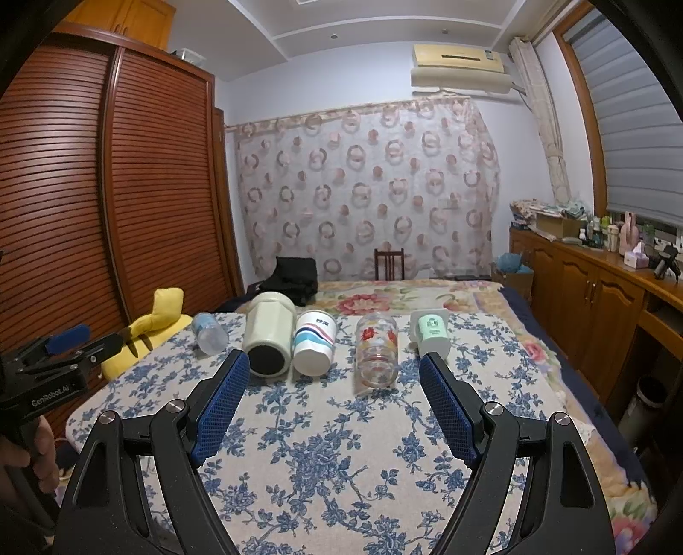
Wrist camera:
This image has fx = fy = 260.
Identify the one closer to the camera: the point at <287, 112> or the point at <138, 131>. Format: JSON -> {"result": "point at <138, 131>"}
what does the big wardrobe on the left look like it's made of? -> It looks like reddish-brown wood with slatted doors.
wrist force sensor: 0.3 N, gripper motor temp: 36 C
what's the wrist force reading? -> 0.3 N
Report the depth value at the bottle located at <209, 333>. Answer in m. Round it. Format: JSON -> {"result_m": 0.4}
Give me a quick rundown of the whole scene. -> A bedroom seen from a gripper camera, with a row of cups and bottle-like containers on a floral cloth in front of a bed. There's a big louvred wardrobe on the left, a curtain and air conditioner at the back, and a cluttered counter under a window on the right. Part of another handheld gripper and a hand show at the left edge.
Figure out whether the point at <519, 268> or the point at <364, 243> is nearer the camera. Format: JSON -> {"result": "point at <519, 268>"}
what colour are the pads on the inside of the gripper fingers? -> Dark blue
